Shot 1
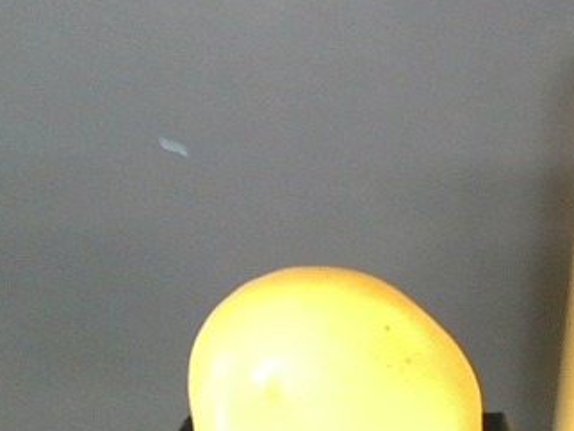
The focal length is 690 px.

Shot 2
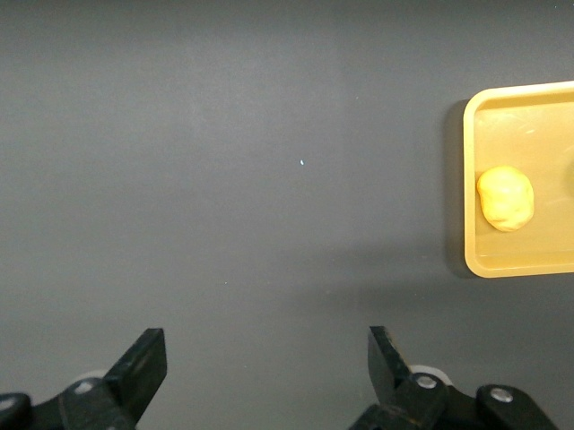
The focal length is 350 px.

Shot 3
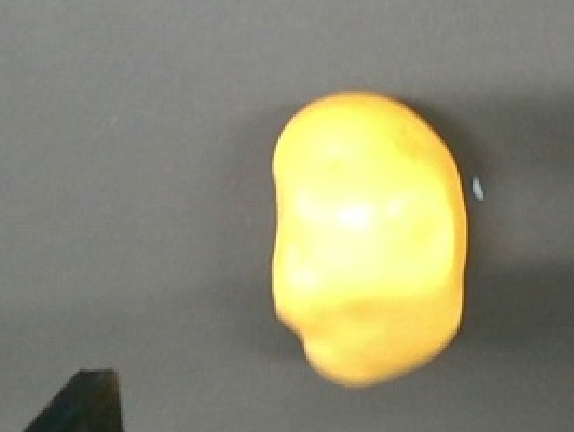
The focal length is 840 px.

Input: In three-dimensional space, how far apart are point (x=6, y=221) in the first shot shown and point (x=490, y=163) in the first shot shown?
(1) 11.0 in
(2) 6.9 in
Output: 1
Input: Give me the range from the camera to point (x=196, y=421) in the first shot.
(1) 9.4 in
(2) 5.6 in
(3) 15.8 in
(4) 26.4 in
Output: 2
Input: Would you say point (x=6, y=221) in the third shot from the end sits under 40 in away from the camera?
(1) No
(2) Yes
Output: 2
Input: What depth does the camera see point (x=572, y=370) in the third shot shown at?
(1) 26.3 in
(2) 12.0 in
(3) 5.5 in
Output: 2
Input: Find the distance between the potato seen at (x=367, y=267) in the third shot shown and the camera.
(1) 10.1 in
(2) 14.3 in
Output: 1
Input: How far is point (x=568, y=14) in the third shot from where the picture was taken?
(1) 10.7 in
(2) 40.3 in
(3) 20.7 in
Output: 1
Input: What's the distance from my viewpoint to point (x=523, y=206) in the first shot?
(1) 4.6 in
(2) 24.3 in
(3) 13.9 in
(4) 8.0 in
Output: 3
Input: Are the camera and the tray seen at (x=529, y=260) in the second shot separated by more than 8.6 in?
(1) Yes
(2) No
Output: 1
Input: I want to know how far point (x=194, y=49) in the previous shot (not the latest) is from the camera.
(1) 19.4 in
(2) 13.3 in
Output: 1
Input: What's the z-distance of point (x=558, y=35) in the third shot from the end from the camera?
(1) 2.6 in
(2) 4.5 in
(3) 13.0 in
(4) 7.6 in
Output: 3
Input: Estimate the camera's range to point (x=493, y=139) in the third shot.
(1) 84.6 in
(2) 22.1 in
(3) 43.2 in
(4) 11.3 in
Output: 4
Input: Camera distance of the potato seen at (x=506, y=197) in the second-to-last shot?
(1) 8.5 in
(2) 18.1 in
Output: 2
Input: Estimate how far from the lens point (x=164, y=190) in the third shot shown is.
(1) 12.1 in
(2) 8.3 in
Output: 1
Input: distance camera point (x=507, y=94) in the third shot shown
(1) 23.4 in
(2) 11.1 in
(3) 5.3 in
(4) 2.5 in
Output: 2
